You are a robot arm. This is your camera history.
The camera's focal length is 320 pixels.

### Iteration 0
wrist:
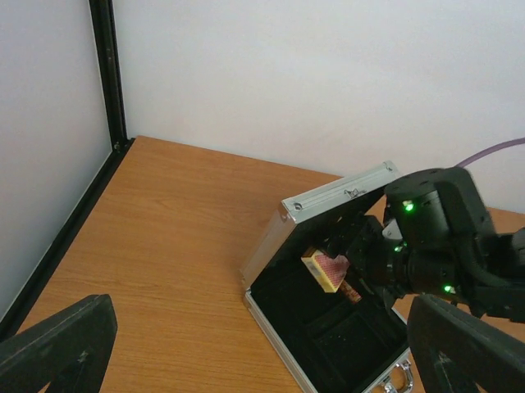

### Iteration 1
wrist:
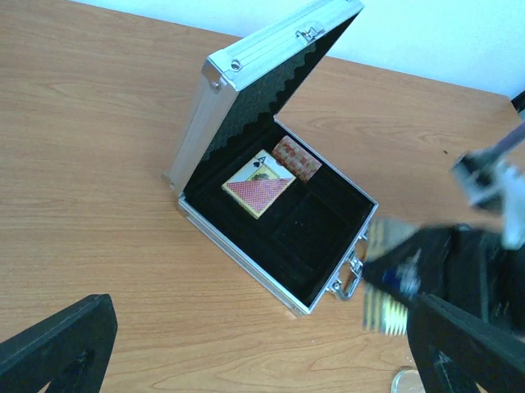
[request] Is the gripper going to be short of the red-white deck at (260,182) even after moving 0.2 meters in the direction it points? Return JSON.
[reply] {"value": true}
